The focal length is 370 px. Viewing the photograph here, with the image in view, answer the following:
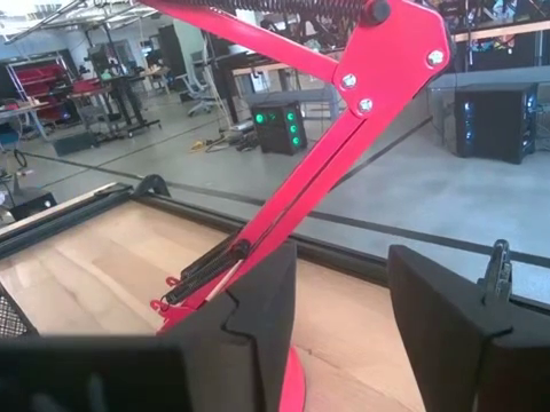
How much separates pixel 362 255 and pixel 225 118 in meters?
4.67

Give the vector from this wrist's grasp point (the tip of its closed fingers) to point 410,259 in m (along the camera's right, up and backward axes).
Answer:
(0.013, 0.005, 0.017)

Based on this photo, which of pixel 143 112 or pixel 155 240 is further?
pixel 143 112

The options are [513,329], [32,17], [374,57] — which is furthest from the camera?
[32,17]

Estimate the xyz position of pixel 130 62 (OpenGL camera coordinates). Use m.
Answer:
(-1.822, 1.824, -4.892)

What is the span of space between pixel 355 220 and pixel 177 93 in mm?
3658

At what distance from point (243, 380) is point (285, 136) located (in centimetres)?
360.9

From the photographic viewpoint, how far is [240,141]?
4.26 meters

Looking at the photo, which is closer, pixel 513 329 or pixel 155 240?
pixel 513 329

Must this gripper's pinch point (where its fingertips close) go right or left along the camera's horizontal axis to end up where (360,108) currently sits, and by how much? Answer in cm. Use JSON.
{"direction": "right", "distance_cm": 2.2}

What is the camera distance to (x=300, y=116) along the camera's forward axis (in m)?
3.57

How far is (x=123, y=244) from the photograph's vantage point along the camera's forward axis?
648 mm

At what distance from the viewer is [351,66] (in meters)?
0.18

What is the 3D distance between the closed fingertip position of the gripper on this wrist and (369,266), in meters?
0.29

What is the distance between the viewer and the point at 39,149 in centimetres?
505.1

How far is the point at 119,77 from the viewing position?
16.131 ft

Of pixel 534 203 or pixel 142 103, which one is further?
pixel 142 103

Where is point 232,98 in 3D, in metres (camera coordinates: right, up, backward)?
(-0.510, 1.302, -4.592)

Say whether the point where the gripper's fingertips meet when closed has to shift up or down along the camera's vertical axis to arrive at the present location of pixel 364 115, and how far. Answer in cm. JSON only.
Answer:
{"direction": "up", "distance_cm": 6.5}

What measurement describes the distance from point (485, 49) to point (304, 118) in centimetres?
169.4

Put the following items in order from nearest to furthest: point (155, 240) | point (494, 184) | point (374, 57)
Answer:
point (374, 57)
point (155, 240)
point (494, 184)

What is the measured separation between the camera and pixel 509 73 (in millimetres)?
2809

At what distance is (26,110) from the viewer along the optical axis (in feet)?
15.80

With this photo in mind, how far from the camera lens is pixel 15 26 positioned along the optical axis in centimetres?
454.0

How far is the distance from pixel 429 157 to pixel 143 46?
3823mm

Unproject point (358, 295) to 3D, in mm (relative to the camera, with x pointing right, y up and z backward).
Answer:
(84, -90, -366)

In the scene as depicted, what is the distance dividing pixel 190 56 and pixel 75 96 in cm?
155.5
